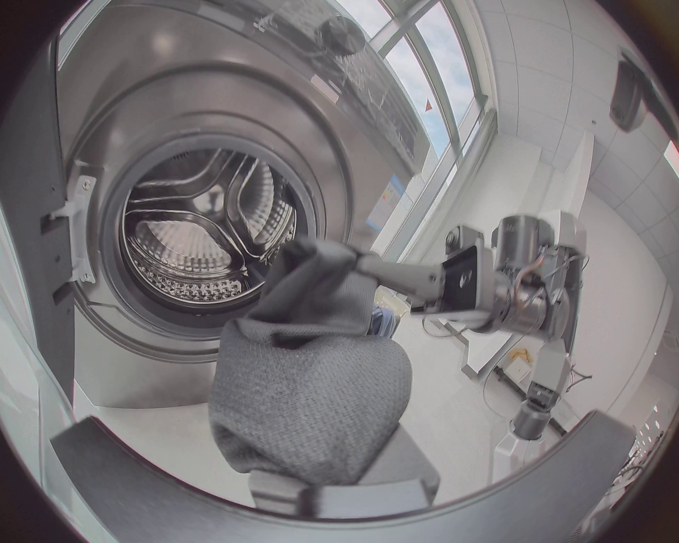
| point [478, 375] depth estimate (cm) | 127.6 |
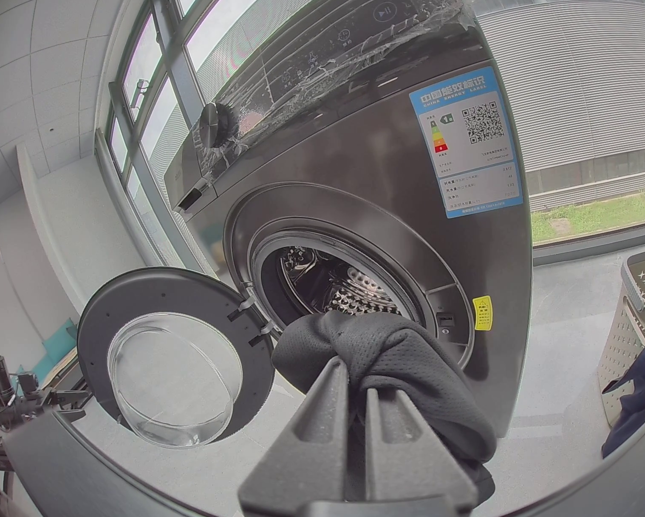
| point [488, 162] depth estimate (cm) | 13.0 |
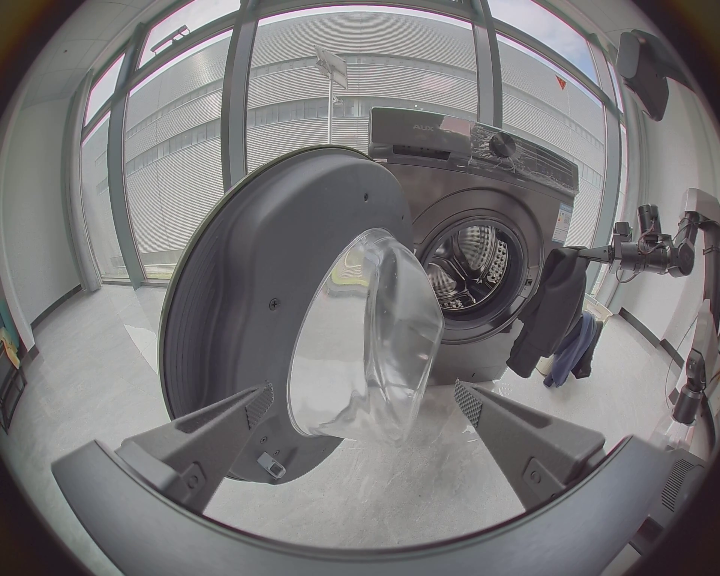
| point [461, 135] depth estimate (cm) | 31.2 |
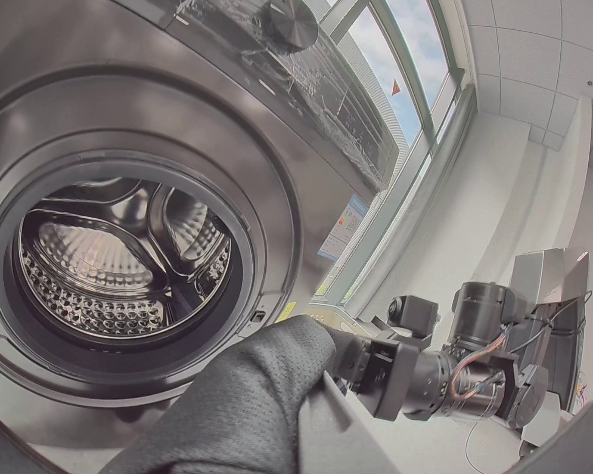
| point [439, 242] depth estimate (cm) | 193.8 |
